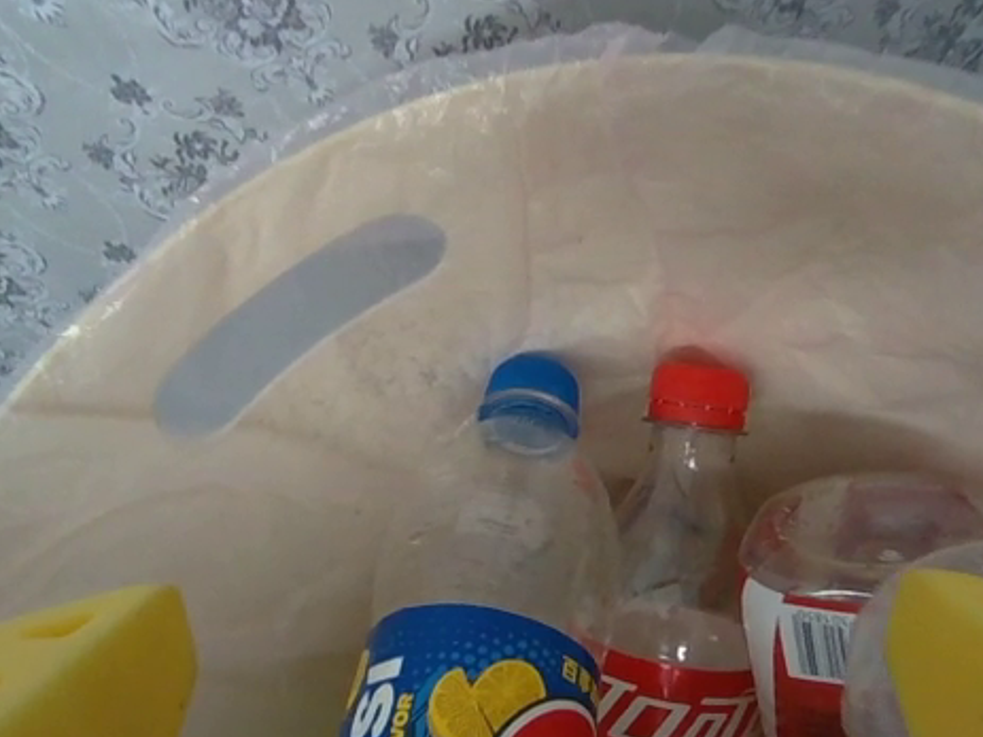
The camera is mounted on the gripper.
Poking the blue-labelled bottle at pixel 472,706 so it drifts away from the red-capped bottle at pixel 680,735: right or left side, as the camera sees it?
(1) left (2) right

2

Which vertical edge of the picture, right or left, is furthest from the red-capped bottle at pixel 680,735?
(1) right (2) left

2

